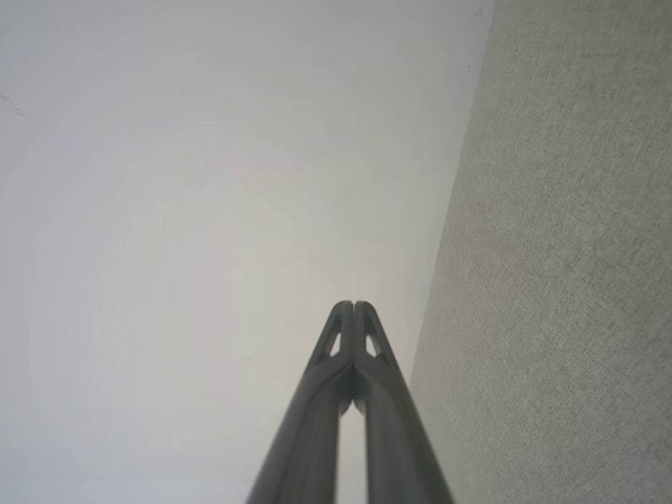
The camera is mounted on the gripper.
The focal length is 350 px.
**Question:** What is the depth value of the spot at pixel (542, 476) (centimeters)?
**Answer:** 19.4

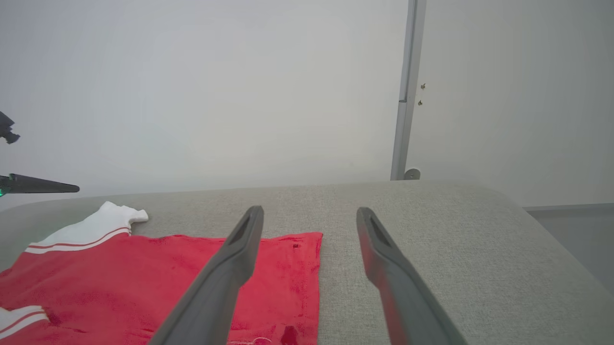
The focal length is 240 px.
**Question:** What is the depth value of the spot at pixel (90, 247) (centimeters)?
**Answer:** 32.9

